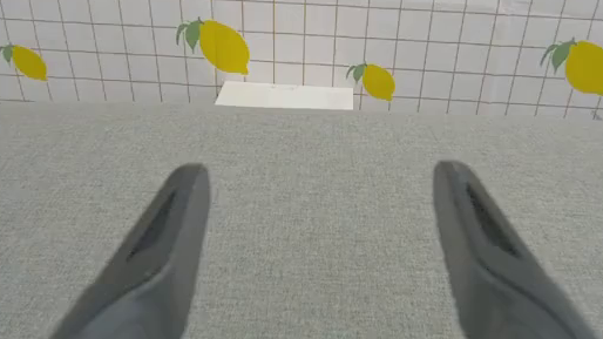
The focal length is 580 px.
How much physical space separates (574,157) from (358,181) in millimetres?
149

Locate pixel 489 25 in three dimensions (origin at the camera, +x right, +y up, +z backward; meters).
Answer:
(0.287, 0.223, -0.876)

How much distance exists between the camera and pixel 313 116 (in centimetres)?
42.8

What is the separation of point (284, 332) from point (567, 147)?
0.824 feet

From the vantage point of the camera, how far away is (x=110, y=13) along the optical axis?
0.904 m

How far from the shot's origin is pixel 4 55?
958 mm

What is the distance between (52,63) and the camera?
960 mm

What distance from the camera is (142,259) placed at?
87 mm

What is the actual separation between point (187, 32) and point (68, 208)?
635mm

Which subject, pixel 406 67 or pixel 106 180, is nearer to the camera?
pixel 106 180

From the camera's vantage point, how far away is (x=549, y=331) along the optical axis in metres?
0.082

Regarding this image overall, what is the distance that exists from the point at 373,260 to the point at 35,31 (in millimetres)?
842

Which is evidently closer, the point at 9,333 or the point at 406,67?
the point at 9,333

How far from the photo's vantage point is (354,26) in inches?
35.12

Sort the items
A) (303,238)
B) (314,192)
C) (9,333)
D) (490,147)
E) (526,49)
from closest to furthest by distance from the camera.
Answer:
1. (9,333)
2. (303,238)
3. (314,192)
4. (490,147)
5. (526,49)

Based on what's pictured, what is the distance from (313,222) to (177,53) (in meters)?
0.693

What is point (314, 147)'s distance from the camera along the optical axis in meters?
0.386

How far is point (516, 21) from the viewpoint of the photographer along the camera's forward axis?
34.29 inches

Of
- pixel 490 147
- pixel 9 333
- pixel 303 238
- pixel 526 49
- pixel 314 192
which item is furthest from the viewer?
pixel 526 49

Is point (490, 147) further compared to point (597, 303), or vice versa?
point (490, 147)

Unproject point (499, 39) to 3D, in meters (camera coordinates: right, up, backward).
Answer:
(0.305, 0.204, -0.888)

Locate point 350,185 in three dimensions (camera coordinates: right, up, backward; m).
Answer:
(0.028, -0.009, -0.344)

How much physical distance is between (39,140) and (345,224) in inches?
9.05
